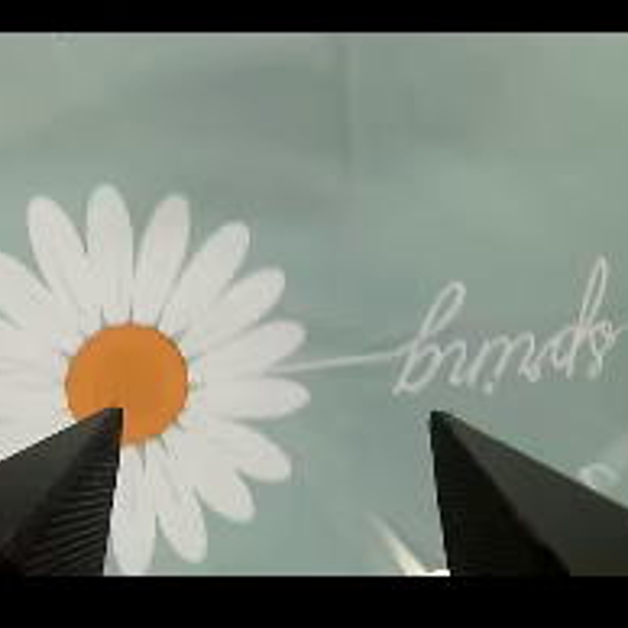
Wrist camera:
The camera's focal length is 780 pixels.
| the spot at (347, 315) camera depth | 26.7 cm |
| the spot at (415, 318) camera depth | 27.7 cm |
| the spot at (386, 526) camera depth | 28.1 cm |
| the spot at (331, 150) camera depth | 26.0 cm |
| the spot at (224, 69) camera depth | 24.3 cm |
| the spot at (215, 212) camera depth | 24.6 cm |
